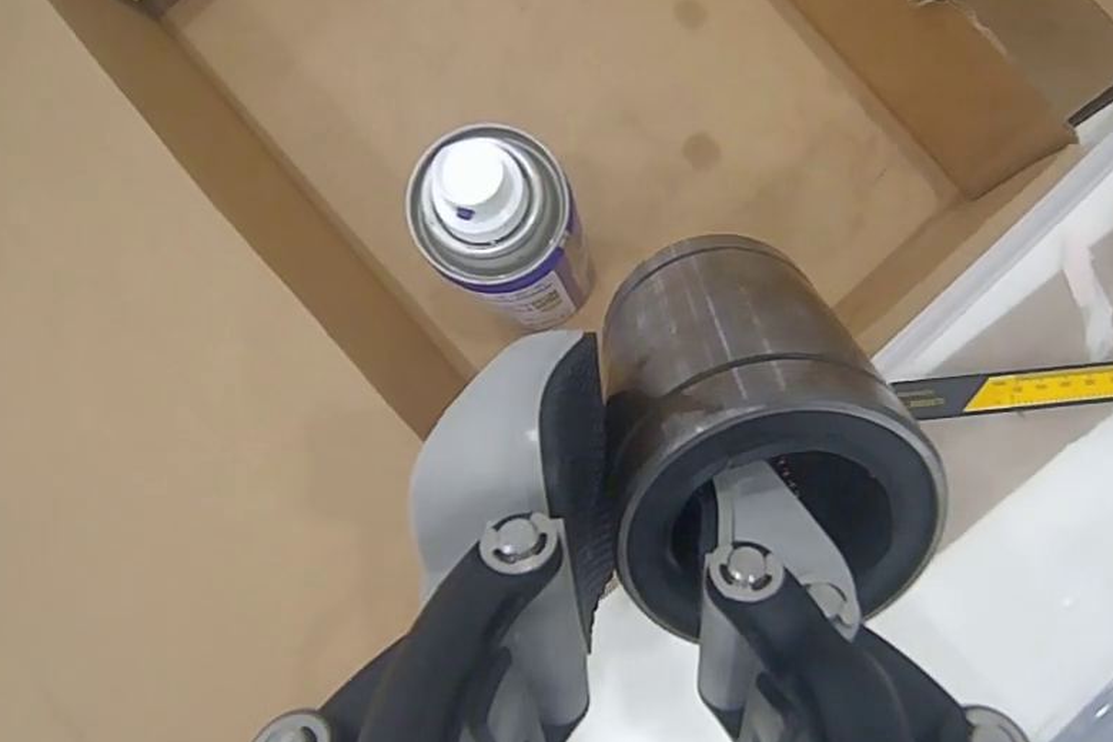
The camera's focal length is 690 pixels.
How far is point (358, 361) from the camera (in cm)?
21.1
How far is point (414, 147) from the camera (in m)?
0.276
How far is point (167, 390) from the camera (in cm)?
22.4
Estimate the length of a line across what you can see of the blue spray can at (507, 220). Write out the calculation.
Physical span ≈ 4.4 cm
Edges: (466, 291), (549, 150)
Apparent span = √((549 − 466)² + (291 − 150)²) = 164 px
